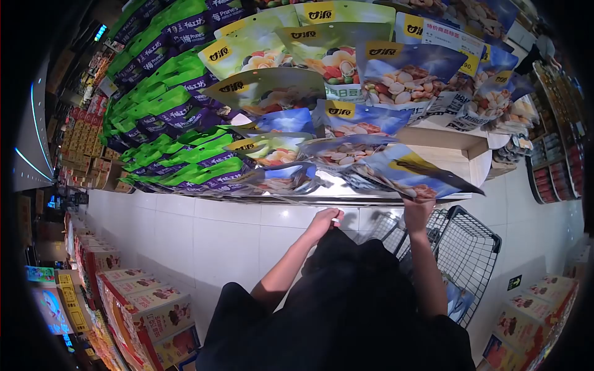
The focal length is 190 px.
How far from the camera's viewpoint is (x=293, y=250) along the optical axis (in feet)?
1.47

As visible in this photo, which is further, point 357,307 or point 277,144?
point 277,144

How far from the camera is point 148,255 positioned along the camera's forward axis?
5.319 feet

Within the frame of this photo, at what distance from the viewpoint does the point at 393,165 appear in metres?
0.22

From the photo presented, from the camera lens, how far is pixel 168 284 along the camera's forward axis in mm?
1469

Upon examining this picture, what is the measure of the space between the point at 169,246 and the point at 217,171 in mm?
1774

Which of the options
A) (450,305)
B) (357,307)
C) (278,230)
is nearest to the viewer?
(357,307)

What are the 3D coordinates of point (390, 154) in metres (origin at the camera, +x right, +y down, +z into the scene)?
(0.096, -0.039, 0.198)

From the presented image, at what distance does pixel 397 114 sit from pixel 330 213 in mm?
311

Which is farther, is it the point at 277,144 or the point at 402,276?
the point at 277,144

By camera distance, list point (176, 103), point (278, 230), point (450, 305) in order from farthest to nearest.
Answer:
point (278, 230)
point (450, 305)
point (176, 103)

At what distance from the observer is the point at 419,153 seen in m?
0.54

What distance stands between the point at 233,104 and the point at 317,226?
0.35m

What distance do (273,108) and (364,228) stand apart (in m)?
1.14

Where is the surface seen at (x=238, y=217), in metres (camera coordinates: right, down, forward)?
(-0.562, 0.239, 1.512)

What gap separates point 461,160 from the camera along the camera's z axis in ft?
1.78

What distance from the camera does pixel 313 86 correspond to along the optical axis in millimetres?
333

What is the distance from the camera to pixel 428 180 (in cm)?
24.4

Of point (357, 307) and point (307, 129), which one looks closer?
point (357, 307)

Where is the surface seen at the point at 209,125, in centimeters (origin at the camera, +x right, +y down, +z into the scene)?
(-29.7, -19.5, 50.9)

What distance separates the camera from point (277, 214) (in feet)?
4.84

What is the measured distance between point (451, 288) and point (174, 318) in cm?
199.8

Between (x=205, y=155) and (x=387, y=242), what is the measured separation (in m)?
1.26
